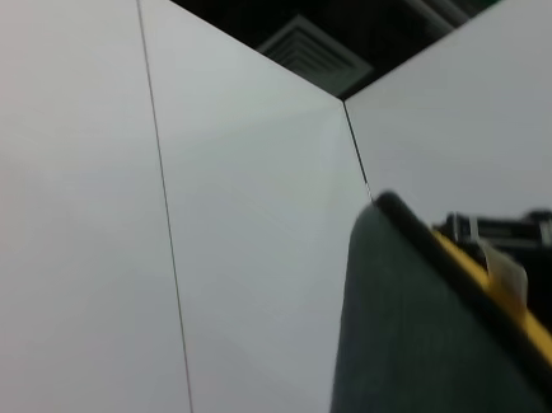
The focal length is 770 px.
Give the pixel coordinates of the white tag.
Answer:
(508, 276)

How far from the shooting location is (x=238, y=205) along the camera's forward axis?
81.5cm

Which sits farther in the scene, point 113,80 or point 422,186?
point 422,186

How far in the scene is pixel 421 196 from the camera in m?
0.987

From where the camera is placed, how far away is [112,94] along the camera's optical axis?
74.8 centimetres

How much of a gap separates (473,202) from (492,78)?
0.539ft

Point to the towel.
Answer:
[426,409]

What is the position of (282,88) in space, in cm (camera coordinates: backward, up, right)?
(-100.7, 15.3, 0.9)

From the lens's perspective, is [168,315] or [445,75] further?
[445,75]

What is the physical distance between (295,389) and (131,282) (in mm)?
202

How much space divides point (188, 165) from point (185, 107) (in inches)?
3.03

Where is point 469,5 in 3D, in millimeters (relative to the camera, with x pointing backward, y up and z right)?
(-2455, 629, 607)

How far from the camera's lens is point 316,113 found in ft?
3.413

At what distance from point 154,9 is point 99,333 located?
0.416m

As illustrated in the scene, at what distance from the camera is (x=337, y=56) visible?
98.46 inches

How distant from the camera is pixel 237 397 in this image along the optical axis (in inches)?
26.86

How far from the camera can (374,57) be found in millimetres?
2549

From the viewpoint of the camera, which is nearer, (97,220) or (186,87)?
(97,220)

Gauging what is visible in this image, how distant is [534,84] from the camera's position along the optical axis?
3.088 feet
